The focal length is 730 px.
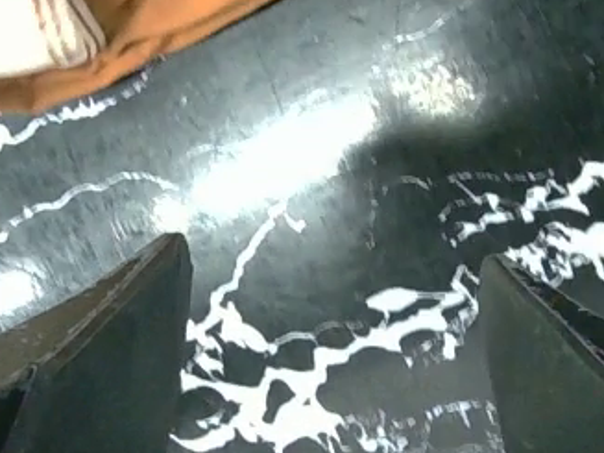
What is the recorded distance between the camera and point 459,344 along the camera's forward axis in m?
0.231

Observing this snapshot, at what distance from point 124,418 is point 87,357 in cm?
2.0

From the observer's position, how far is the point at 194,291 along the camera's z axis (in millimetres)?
251

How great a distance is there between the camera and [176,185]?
0.802 ft

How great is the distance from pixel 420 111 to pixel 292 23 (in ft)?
0.159

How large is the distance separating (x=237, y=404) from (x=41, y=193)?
3.96 inches

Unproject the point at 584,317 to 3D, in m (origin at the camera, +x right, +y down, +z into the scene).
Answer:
(0.041, 0.013, 0.104)

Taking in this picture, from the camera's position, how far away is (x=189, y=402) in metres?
0.261

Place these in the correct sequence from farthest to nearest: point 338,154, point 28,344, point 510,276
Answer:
point 338,154 > point 510,276 > point 28,344

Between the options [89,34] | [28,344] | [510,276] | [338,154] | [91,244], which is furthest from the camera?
[91,244]

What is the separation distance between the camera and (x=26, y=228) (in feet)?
0.862

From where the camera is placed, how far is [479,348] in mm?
230

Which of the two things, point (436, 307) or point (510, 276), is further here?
point (436, 307)

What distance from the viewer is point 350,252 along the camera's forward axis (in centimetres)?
23.4

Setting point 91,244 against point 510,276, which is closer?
point 510,276

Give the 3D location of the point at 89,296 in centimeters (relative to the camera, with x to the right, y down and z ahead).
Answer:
(-3.3, 1.1, 11.4)

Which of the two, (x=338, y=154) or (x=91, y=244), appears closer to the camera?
(x=338, y=154)

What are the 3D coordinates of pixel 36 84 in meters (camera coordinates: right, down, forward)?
(-0.086, -0.046, 0.234)

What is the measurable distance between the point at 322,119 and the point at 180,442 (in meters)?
0.127

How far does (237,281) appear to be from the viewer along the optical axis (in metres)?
0.246

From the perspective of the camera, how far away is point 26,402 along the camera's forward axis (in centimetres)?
7.6

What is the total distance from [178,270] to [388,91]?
10.7cm

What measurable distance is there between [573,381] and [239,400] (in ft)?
0.592
